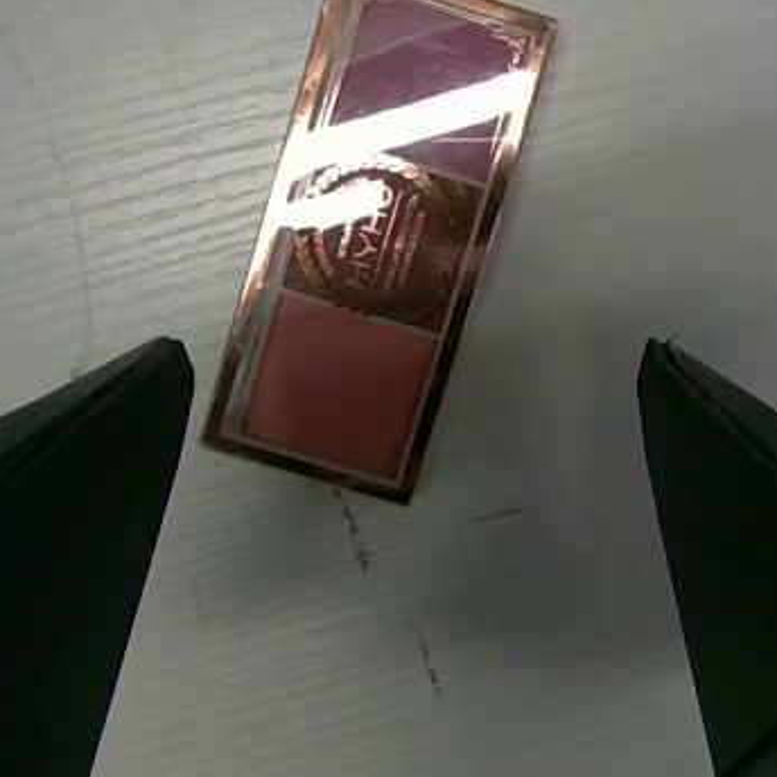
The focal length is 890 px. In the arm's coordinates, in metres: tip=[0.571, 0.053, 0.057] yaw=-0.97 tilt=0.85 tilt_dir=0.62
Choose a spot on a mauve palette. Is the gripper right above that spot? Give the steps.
Mauve palette: pixel (385, 256)
Spot straight below the gripper: (423, 339)
Gap right in the image ≈ -0.008 m
Gap up in the image ≈ 0.017 m
Image right, in the arm's axes = (cos(yaw), sin(yaw)) = (cos(-0.97), sin(-0.97)) = (0.565, -0.825)
Image up, in the arm's axes = (-sin(yaw), cos(yaw)) = (0.825, 0.565)
Move = gap right * image right + gap up * image up = -0.008 * (0.565, -0.825) + 0.017 * (0.825, 0.565) = (0.010, 0.016) m
Target = tip + move = (0.571, 0.053) + (0.010, 0.016) = (0.581, 0.069) m
Length of the move = sqrt(0.010^2 + 0.016^2) = 0.019 m
Lined up (within 0.02 m)? 0.019 < 0.02, so yes
